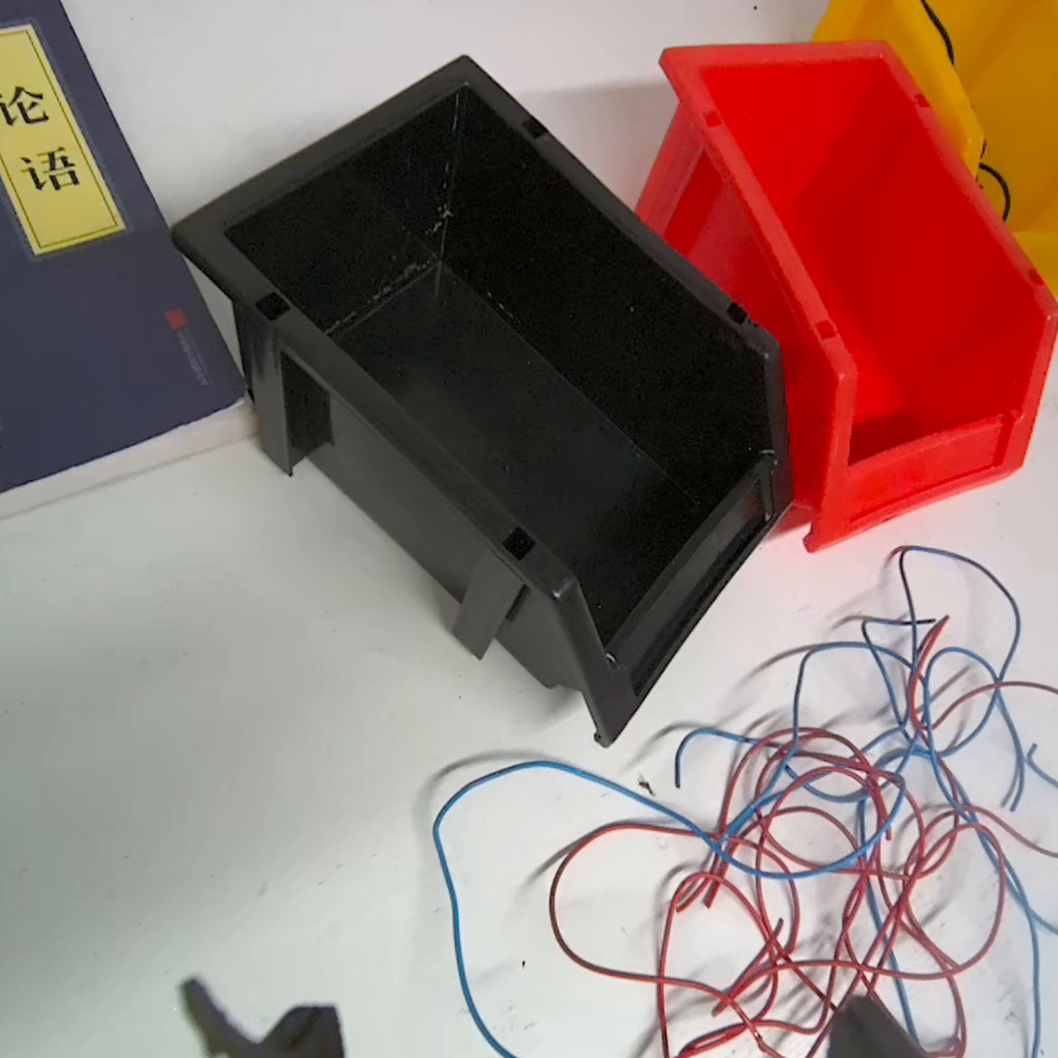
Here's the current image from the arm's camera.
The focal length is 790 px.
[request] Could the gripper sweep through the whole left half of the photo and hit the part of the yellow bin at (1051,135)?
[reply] No.
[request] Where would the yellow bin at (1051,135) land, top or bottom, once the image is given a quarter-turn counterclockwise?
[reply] Top.
